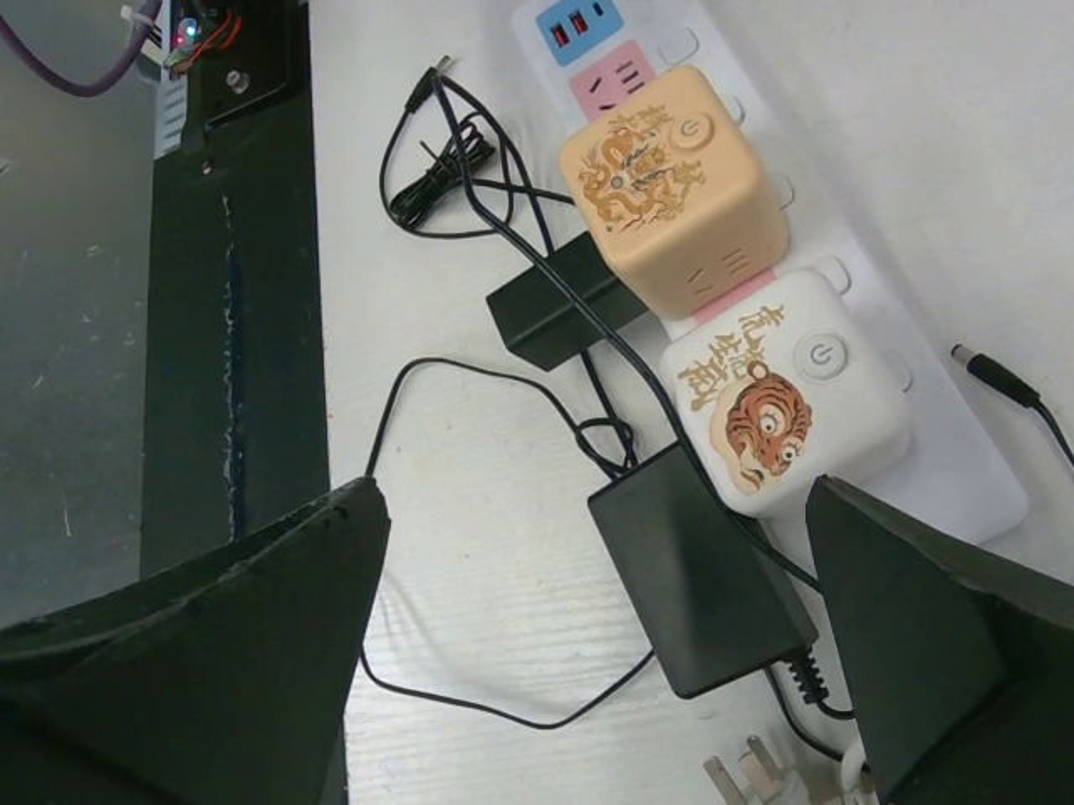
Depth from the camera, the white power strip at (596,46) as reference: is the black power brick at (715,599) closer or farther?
closer
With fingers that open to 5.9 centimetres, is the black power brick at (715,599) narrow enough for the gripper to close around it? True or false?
true
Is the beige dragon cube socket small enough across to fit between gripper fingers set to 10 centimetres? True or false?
true
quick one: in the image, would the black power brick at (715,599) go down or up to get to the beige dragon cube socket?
up
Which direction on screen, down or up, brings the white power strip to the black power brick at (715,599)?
down
